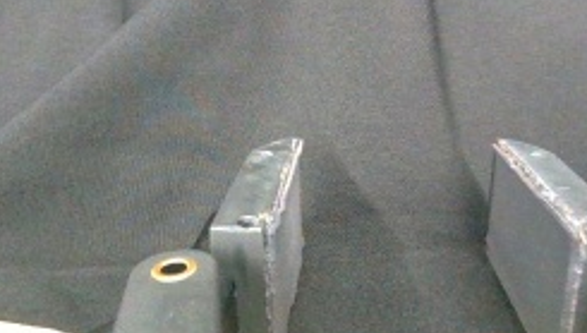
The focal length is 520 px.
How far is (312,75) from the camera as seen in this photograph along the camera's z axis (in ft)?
0.485

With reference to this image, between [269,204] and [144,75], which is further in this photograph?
[144,75]

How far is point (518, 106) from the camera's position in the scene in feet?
0.444

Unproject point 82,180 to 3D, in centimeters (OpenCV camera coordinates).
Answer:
(-5.5, 0.4, 14.4)

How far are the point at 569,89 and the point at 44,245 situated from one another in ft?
0.473

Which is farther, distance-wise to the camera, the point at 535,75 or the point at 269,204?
the point at 535,75

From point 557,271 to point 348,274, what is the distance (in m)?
0.053

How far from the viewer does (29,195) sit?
142 mm

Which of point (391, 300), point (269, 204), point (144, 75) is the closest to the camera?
point (269, 204)

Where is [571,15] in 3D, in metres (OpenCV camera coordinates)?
(0.084, -0.045, 0.147)

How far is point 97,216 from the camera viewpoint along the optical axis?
0.141 metres

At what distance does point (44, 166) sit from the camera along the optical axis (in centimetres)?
14.4

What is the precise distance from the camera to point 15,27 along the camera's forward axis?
17.7cm

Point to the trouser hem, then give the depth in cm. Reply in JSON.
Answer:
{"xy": [384, 329], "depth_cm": 10.5}

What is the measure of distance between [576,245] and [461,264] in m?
0.049

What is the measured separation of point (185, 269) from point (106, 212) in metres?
0.076

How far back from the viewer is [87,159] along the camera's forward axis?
0.146 meters

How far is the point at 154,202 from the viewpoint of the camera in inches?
5.55
